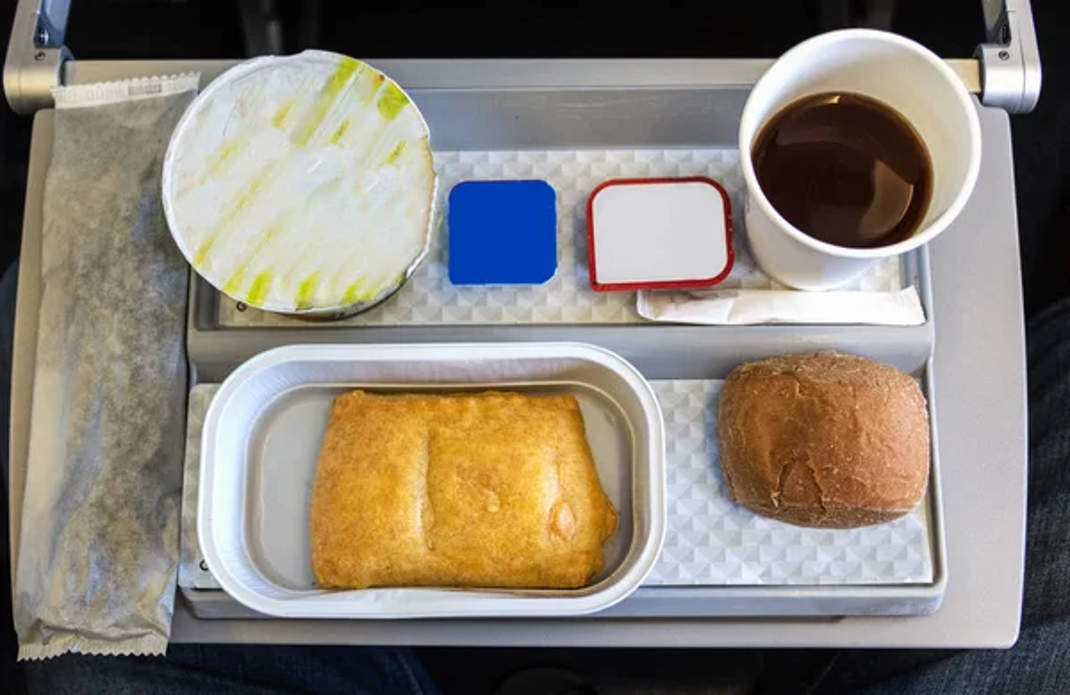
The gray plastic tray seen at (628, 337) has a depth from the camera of 54 centimeters.
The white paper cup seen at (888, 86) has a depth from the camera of 51 centimeters.
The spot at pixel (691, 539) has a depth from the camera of 53 centimeters.
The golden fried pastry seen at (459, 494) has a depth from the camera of 52 centimeters.
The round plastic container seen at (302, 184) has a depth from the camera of 52 centimeters.
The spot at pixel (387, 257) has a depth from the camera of 51 centimeters.
